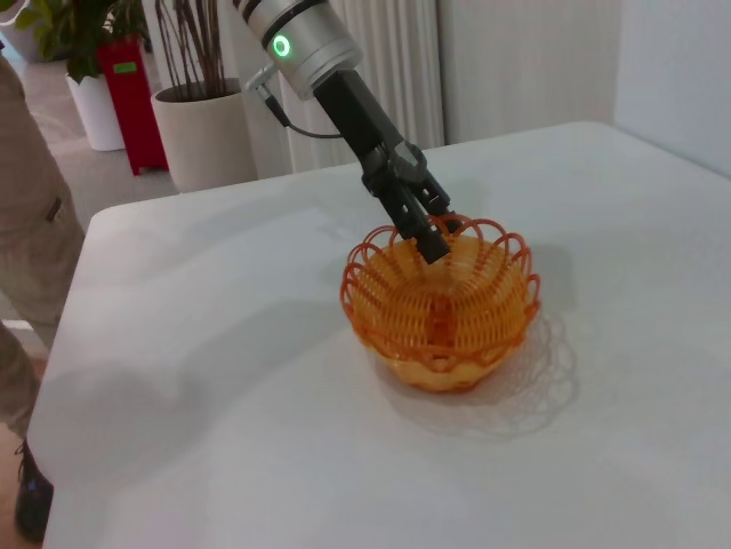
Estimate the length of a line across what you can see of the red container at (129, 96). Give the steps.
True size: about 51.5 cm
Opposite edges: (117, 40), (145, 169)
Size in the image = sqrt((145 - 117)^2 + (169 - 40)^2) = 132 px
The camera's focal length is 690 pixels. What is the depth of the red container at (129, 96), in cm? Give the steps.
Distance from the camera = focal length * true size / size in the image = 690 * 51.5 / 132 = 269.2 cm
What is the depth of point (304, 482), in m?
0.354
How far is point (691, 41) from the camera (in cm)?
65.8
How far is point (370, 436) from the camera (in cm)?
37.8
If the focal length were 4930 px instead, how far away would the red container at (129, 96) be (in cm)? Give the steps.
Distance from the camera = focal length * true size / size in the image = 4930 * 51.5 / 132 = 1923.4 cm
